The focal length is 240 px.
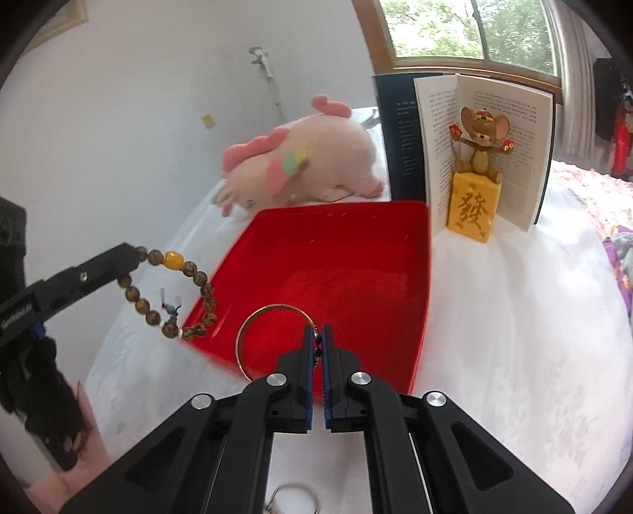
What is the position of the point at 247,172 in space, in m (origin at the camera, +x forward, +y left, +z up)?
(0.377, 0.115, 0.164)

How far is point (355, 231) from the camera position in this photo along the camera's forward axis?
1.092 ft

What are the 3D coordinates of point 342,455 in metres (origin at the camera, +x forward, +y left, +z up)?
(0.173, -0.024, -0.169)

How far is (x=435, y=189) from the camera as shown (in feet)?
0.834

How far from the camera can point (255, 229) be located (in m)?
0.361

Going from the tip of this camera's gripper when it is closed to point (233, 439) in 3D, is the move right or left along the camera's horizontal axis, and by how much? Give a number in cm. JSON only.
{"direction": "left", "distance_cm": 2.3}

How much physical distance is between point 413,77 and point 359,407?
299mm

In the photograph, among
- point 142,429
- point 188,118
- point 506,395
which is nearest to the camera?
point 506,395

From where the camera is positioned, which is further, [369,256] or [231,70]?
[231,70]

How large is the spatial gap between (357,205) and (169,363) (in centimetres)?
35.9

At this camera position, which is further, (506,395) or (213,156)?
(213,156)

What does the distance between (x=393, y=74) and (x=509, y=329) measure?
0.299 metres

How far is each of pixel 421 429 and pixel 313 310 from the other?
0.773 feet

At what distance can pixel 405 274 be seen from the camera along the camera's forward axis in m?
0.284

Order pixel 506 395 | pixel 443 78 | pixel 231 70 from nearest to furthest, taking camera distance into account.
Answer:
pixel 506 395 < pixel 443 78 < pixel 231 70

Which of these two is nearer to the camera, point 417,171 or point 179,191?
point 417,171

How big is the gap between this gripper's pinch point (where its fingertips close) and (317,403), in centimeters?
12.8

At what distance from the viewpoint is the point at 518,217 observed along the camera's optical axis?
25.9cm

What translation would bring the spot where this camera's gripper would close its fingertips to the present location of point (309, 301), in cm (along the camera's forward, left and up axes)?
(17.6, 0.9, -0.4)

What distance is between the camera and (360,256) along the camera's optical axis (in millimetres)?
327

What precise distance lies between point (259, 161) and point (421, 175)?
0.260m

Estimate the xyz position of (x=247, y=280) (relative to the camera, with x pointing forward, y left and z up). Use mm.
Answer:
(356, 103, -16)

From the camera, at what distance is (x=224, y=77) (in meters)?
1.203

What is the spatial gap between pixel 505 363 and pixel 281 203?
16.61 inches

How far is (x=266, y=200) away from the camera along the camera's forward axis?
408 millimetres

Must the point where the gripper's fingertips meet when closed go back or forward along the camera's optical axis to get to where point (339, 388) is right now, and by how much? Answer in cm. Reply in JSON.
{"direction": "back", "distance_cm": 5.2}

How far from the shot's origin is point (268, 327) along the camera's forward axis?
0.973 ft
